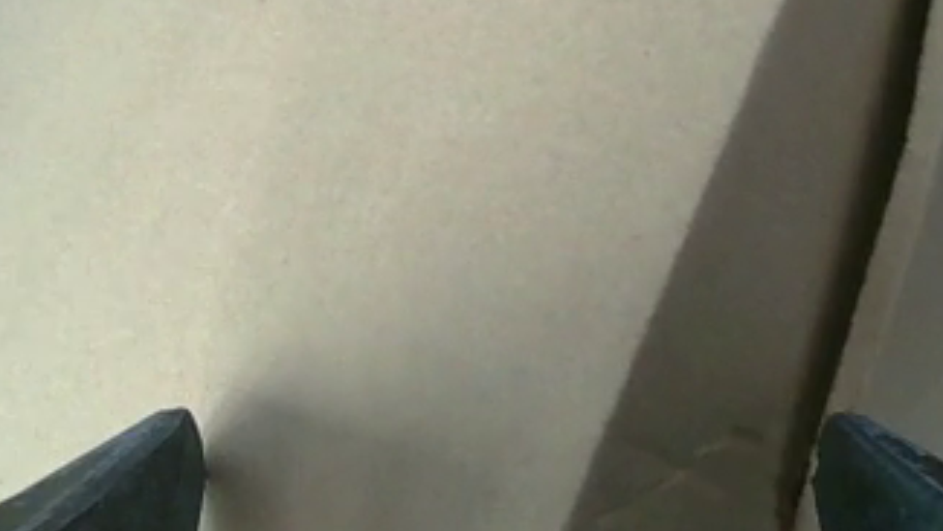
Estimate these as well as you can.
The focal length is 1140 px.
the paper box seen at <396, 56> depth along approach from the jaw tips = 4.5 centimetres
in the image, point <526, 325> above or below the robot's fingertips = above
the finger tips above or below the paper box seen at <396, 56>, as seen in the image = below
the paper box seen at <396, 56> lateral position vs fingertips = left: 1.5 centimetres
